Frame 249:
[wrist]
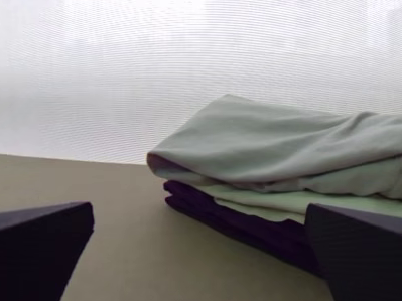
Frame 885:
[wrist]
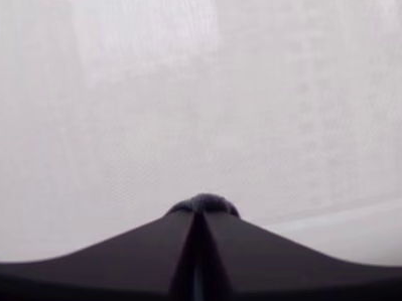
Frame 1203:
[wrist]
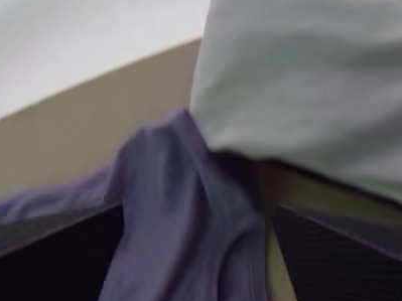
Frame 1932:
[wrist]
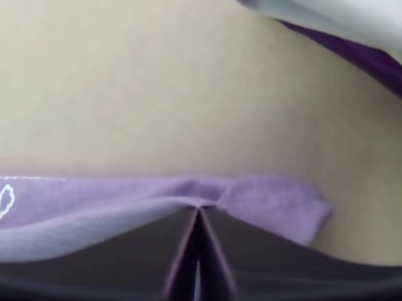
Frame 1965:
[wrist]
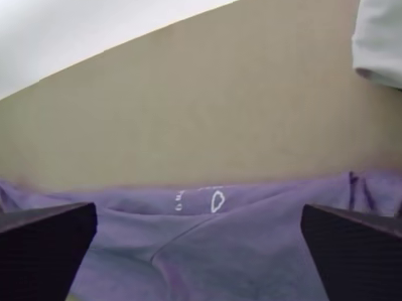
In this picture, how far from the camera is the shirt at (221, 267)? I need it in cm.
32.5 cm or so.
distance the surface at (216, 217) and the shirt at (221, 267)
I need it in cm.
Approximately 5.1 cm.
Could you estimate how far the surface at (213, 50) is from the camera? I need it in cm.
Around 41.1 cm.
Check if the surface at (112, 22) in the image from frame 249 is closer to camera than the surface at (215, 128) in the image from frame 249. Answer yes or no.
No.
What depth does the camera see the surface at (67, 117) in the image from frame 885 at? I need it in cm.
46.7 cm.
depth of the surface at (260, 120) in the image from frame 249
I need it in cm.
It's 37.5 cm away.
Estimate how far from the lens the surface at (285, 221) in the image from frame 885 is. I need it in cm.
Close to 46.4 cm.
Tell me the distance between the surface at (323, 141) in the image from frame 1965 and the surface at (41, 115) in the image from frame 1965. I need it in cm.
Approximately 49.3 cm.
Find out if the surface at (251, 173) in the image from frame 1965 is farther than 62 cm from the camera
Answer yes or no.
No.
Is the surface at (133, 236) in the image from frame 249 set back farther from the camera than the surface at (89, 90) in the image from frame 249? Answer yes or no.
No.
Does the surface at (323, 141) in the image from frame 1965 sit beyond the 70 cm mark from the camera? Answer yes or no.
No.
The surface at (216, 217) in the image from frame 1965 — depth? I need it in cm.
Estimated at 32.3 cm.
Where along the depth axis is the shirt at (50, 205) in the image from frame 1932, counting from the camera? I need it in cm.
Approximately 16.3 cm.
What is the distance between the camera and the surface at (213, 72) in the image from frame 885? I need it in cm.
The depth is 42.4 cm.
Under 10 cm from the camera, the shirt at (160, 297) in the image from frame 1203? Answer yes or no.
No.
